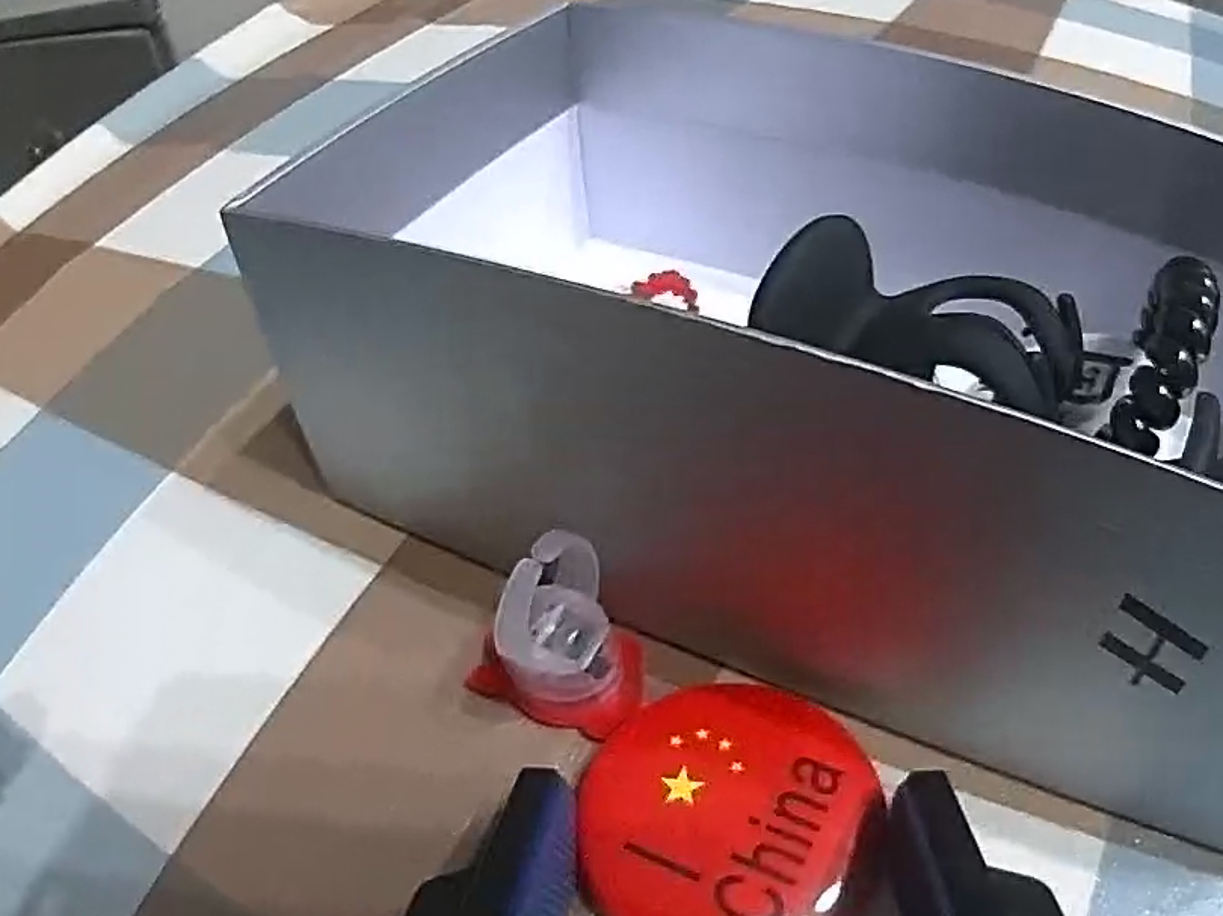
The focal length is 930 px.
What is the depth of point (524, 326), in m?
0.11
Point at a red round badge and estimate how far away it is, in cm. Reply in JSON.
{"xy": [723, 811], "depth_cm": 12.0}
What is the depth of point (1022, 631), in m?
0.11
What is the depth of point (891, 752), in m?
0.13
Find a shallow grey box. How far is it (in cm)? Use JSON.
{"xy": [967, 572], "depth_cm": 10.4}
